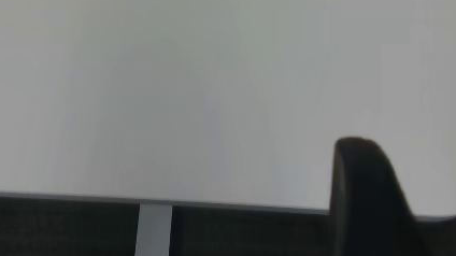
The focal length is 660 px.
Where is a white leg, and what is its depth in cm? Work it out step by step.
Position in the image: (152, 253)
Endpoints: (136, 244), (168, 246)
Size in pixels = sqrt((168 - 136)**2 + (246 - 244)**2) = 32 px
Actual size ~ 5.7 cm
Distance from the camera = focal length * actual size / size in pixels = 660 * 5.7 / 32 = 117.6 cm
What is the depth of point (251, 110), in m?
0.49
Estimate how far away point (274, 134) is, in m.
0.49
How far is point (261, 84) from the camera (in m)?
0.50
